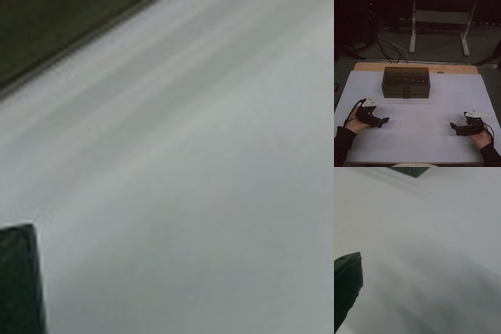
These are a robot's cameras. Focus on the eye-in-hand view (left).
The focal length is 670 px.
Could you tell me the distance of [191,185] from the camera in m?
0.18

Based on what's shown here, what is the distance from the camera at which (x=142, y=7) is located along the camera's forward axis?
0.690 feet

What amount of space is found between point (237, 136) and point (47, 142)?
0.165ft

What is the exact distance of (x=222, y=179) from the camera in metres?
0.18

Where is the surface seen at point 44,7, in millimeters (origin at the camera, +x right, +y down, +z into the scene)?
(-30, -41, 187)

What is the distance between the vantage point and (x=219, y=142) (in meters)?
0.18

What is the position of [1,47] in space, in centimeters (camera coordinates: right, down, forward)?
(-4.1, -3.0, 18.6)

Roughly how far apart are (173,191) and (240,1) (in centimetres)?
7.0

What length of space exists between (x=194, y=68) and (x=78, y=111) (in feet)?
0.11

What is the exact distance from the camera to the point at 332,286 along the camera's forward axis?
0.513 feet

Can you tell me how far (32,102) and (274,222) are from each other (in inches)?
2.98

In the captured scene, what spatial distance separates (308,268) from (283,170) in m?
0.03

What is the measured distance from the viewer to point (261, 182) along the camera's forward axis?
175 millimetres

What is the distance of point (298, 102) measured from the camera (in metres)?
0.19

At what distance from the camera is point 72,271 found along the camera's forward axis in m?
0.17

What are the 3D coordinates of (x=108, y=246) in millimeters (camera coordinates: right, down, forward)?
(-14, 20, 170)

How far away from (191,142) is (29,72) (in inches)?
1.96

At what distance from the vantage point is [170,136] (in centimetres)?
18.6
